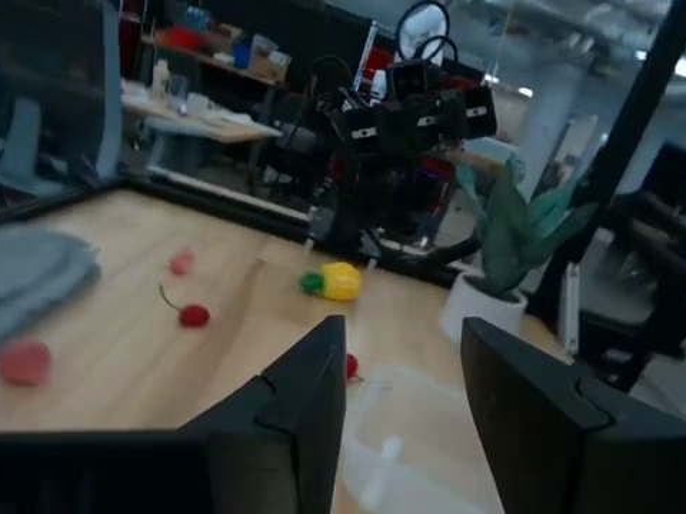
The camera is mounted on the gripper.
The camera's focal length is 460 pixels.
From this vantage point, how far off is the spot at pixel (419, 296) (cm)? -> 70.7 cm
How far away from the viewer does the spot at pixel (13, 366) sit (cm)? -> 32.2 cm
Quick one: the spot at pixel (593, 469) nearer the lens than the spot at pixel (286, 244)? -> yep
Quick check: how far is the spot at pixel (286, 244) from the spot at pixel (633, 363) (cm)? -> 63.9 cm
Is it the spot at pixel (145, 132) or the spot at pixel (595, 192) that's closer to the camera? -> the spot at pixel (595, 192)
